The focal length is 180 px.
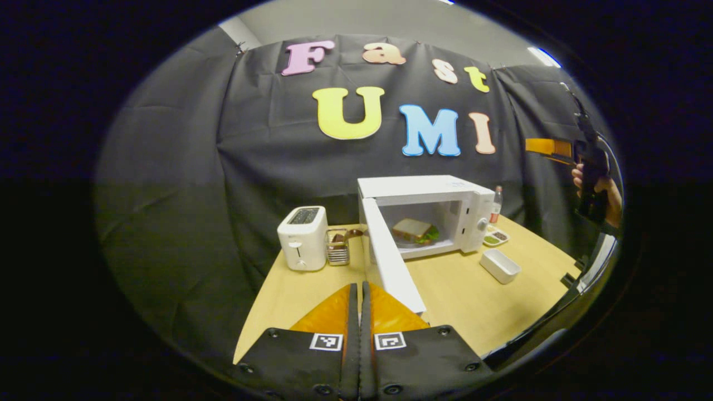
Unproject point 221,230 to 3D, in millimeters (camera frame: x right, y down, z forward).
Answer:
(-665, 148, 686)

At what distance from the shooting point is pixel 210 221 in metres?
0.615

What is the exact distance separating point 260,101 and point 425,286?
3.598 ft

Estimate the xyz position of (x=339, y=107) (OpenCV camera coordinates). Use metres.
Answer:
(-0.078, -0.521, 0.723)

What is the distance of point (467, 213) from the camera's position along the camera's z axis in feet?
1.716

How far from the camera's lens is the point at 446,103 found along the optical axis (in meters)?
0.764

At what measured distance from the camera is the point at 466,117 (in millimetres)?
796

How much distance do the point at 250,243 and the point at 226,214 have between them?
0.757ft

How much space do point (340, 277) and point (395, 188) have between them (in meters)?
0.365

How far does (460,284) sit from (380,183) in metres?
0.477

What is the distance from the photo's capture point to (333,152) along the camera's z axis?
78.9cm

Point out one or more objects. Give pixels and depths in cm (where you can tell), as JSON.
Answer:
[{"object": "white microwave", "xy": [429, 188], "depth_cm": 53.1}, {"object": "white rectangular tray", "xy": [499, 265], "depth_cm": 40.1}, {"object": "white toaster", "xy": [302, 236], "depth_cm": 49.7}, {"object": "bottle", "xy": [497, 203], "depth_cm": 66.4}, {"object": "sandwich", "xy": [415, 229], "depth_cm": 65.5}, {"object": "small wire basket", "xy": [337, 245]}]

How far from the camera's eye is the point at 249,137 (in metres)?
0.681

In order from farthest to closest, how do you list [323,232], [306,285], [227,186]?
[227,186] → [323,232] → [306,285]

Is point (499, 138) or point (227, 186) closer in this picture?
point (227, 186)

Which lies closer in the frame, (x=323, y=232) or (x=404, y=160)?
(x=323, y=232)

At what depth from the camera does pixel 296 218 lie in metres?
0.584

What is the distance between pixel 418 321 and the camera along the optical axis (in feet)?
0.253
